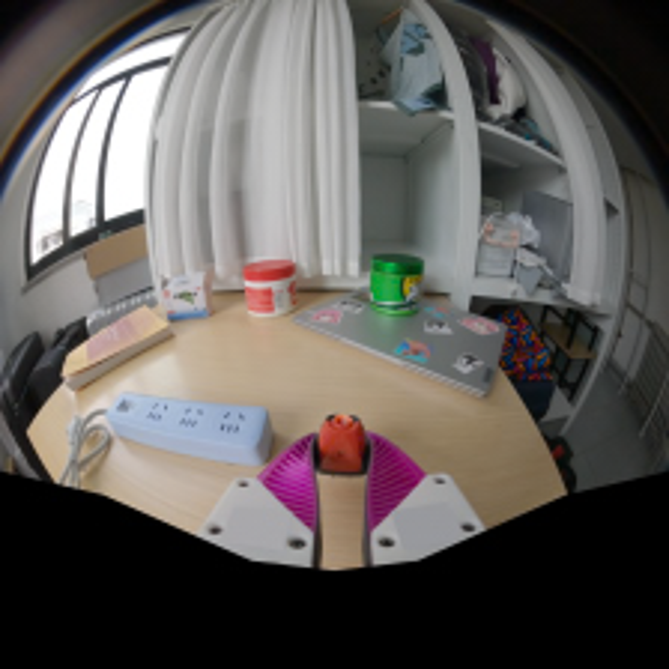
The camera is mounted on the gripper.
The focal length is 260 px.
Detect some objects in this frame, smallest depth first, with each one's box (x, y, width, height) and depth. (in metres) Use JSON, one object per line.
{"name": "white power strip", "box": [108, 394, 164, 72], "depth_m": 0.187}
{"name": "silver laptop", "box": [293, 290, 212, 107], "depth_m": 0.342}
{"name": "green jar", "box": [370, 254, 54, 63], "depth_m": 0.393}
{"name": "white jar with red lid", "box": [245, 260, 51, 57], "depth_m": 0.435}
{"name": "small white box", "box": [161, 272, 51, 48], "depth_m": 0.453}
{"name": "clear plastic bin", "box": [475, 215, 45, 63], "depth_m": 0.504}
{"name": "colorful bag", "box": [496, 308, 57, 71], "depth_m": 0.633}

